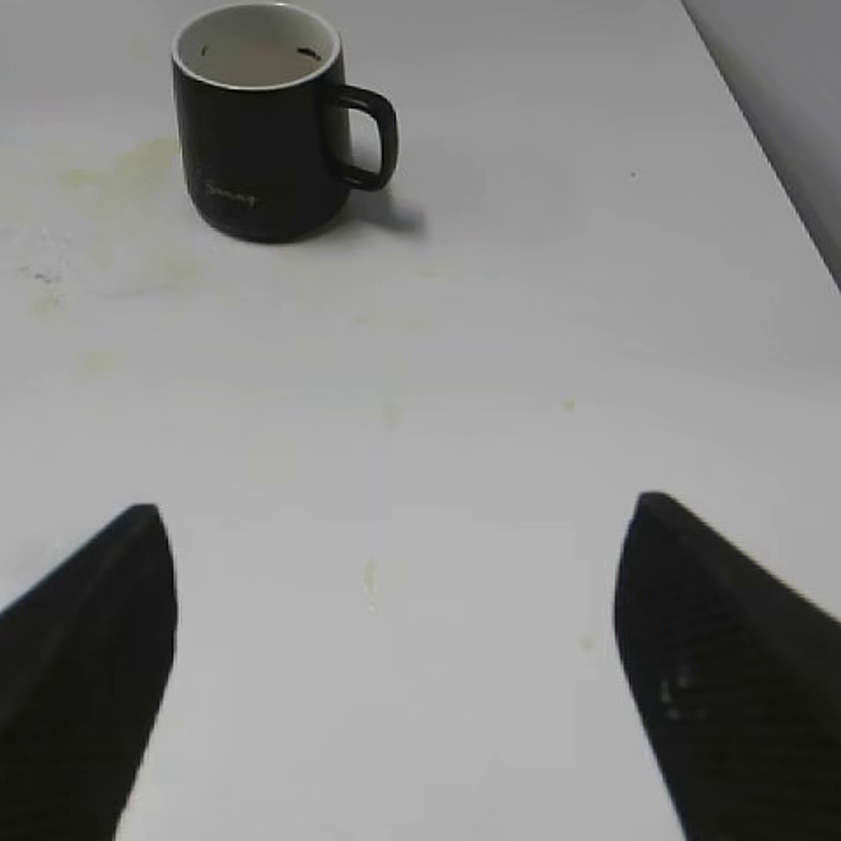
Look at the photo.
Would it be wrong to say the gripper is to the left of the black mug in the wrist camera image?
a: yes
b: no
a

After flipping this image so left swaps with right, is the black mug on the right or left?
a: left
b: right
b

